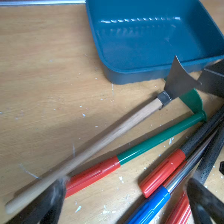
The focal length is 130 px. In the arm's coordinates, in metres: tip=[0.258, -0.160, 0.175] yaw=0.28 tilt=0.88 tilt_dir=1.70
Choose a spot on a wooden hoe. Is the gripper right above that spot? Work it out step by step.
Wooden hoe: pixel (94, 147)
Where the gripper would land: (107, 175)
Gap right in the picture ≈ -0.027 m
Gap up in the picture ≈ 0.047 m
Picture right, in the arm's axes = (cos(yaw), sin(yaw)) = (cos(0.28), sin(0.28)) = (0.961, 0.276)
Picture up, in the arm's axes = (-sin(yaw), cos(yaw)) = (-0.276, 0.961)
Move = gap right × picture right + gap up × picture up = -0.027 × (0.961, 0.276) + 0.047 × (-0.276, 0.961) = (-0.039, 0.038) m
Goal = tip + move = (0.258, -0.160) + (-0.039, 0.038) = (0.219, -0.122) m
Length of the move = √((-0.039)² + 0.038²) = 0.054 m
Lined up (within 0.02 m)? 0.054 ≥ 0.02, so no
